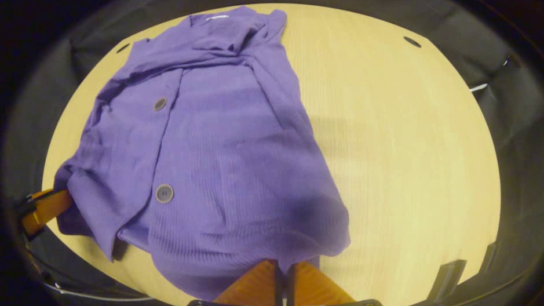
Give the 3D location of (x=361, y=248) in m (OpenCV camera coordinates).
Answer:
(0.085, 0.100, 0.137)

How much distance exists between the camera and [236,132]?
0.18 meters

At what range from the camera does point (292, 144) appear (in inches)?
6.56

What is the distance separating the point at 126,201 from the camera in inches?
5.99

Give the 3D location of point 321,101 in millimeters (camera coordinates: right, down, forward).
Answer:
(55, -69, 202)

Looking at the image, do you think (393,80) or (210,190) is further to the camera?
(393,80)

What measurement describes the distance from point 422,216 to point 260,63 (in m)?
0.28

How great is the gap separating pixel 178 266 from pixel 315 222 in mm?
130

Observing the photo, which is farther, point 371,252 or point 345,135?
point 345,135

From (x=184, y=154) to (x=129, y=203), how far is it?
3.53 inches

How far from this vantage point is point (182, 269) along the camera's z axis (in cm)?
11.9

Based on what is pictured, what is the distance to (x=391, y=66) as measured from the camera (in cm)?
23.5

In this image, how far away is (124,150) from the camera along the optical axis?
0.18m

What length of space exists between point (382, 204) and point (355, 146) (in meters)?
0.07

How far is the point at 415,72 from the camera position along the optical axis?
0.23m

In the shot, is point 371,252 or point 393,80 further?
point 393,80

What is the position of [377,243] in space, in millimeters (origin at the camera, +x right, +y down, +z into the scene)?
(102, 96, 138)

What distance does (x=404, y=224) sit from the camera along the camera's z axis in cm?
14.2

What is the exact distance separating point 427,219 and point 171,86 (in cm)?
37.3

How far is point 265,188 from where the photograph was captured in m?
0.16

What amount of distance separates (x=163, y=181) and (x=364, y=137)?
21.5cm
